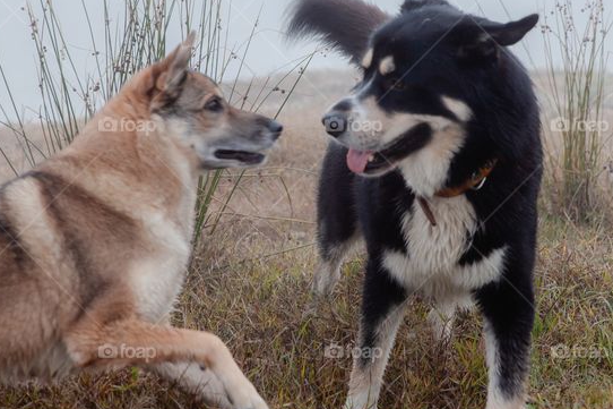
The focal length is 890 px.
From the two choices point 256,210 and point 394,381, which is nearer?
point 394,381

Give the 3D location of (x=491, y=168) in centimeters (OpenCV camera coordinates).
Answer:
(84, -16, 400)

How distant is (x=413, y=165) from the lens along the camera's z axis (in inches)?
161

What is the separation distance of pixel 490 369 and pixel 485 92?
1.24 metres

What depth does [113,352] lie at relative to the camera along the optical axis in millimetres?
3527

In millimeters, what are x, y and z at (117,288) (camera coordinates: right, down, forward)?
(-767, 337, 3660)

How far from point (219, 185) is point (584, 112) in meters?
3.02

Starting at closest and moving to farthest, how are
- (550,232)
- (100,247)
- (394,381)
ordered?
(100,247), (394,381), (550,232)

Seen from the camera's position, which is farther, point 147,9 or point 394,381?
point 147,9

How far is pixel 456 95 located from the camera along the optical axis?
12.7 ft

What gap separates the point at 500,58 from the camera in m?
3.87

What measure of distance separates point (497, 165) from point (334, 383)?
52.6 inches

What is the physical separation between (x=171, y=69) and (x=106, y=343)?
1164 millimetres

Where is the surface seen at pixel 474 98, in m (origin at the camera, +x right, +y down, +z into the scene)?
(0.74, -0.47, 3.86)

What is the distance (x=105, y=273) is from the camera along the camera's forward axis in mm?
3674

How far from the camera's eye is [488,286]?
13.4ft

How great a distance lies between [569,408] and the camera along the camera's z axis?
4.12m

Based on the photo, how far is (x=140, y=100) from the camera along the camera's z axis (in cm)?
388

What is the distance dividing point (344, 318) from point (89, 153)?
1.84 meters

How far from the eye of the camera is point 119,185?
3795mm

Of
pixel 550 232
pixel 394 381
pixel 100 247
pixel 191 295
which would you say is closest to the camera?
pixel 100 247

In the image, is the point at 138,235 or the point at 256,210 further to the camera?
the point at 256,210

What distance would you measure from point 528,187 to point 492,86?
550 millimetres
